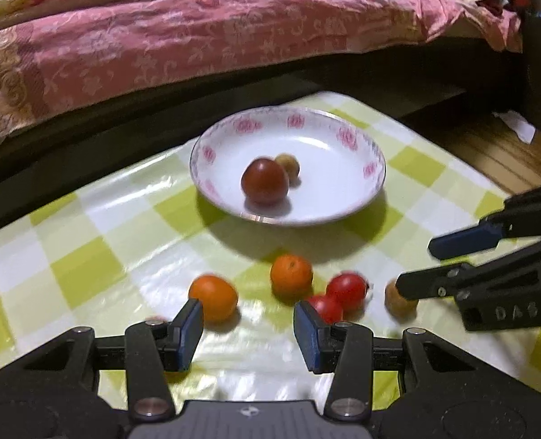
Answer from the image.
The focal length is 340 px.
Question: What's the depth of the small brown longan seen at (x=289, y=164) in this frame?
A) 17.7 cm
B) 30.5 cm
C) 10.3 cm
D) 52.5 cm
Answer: B

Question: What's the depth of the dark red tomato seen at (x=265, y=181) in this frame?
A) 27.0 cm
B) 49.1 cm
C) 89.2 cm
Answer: A

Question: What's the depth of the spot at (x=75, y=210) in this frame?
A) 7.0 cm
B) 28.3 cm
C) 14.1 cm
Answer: B

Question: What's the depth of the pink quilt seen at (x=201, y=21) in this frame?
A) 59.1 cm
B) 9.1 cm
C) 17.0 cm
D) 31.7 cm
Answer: D

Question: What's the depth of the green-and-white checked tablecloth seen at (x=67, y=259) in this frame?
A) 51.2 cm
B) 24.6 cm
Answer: B

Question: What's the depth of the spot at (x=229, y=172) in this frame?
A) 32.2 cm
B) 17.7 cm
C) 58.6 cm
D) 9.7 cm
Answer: A

